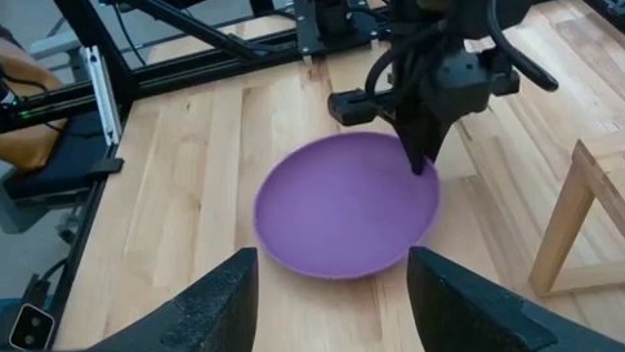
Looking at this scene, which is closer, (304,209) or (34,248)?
(304,209)

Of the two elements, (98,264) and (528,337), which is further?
(98,264)

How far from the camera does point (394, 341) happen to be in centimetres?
35.3

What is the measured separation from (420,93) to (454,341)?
0.324 meters

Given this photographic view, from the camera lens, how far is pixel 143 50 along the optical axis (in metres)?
0.804

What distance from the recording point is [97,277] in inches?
18.23

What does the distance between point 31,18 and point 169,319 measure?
3762 mm

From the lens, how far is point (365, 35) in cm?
65.7

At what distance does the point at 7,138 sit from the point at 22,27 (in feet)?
8.139

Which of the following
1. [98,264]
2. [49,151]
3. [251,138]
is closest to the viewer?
[98,264]

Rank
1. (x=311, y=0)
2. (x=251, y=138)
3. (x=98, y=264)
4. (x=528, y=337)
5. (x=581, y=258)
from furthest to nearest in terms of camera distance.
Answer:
(x=311, y=0) → (x=251, y=138) → (x=98, y=264) → (x=581, y=258) → (x=528, y=337)

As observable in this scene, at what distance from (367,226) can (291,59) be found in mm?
361

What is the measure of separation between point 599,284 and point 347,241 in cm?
22.0

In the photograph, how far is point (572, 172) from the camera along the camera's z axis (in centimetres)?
26.5

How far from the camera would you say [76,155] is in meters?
1.116

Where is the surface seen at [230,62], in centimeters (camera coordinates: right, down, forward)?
(-13.8, -18.8, 69.8)

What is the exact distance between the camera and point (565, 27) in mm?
605

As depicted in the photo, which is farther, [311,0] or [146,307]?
[311,0]

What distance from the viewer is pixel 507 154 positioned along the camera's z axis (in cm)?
47.1

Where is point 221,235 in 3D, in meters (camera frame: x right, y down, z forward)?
(-0.105, 0.068, 0.471)

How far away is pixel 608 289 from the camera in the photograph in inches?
13.72

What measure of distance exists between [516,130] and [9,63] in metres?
1.266

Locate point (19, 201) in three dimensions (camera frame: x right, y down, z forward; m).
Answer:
(-0.787, 0.069, 1.084)
